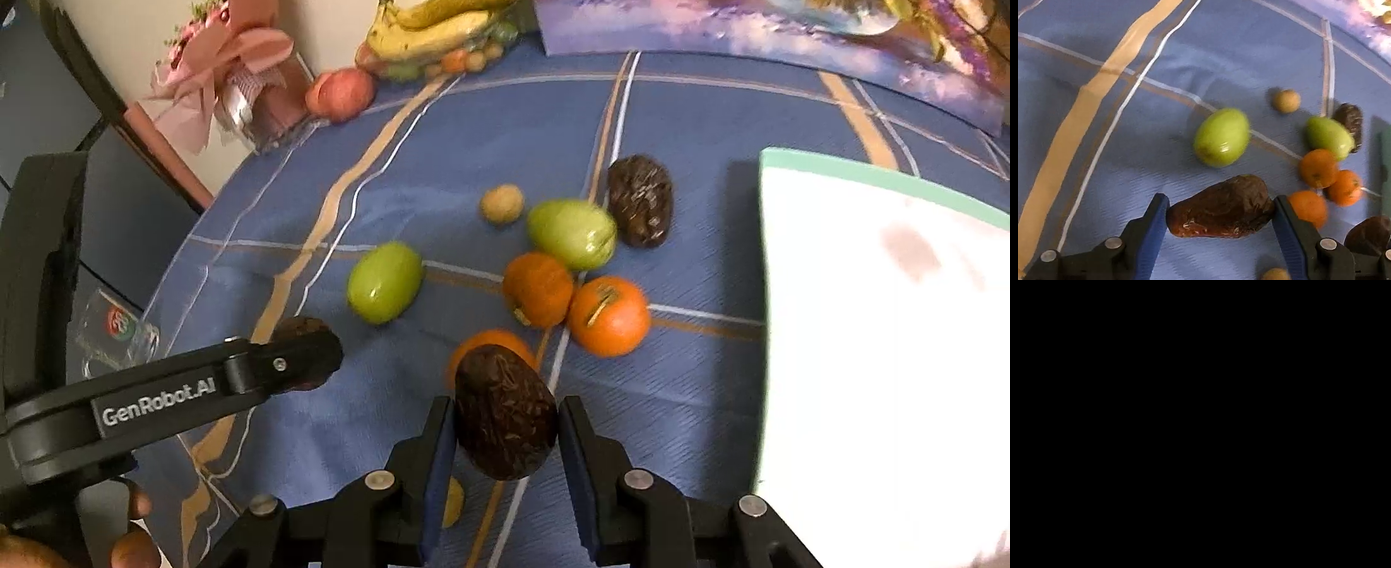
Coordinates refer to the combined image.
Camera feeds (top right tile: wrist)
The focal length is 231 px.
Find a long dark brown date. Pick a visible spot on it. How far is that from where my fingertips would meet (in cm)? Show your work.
Where the fingertips would meet: at (1217, 197), depth ~ 13.1 cm
Long dark brown date: at (1220, 213), depth ~ 10.5 cm
Ahead = object depth - fingertip depth = 10.5 - 13.1 = -2.6 cm
Right of the fingertips ~ 0.1 cm
Down from the fingertips ~ 0.1 cm
Distance = sqrt(ahead**2 + right**2 + down**2) = sqrt((-2.6)**2 + 0.1**2 + 0.1**2) = 2.6 cm
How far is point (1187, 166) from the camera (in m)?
0.182
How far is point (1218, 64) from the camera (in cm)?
23.2
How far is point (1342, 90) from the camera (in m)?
0.268
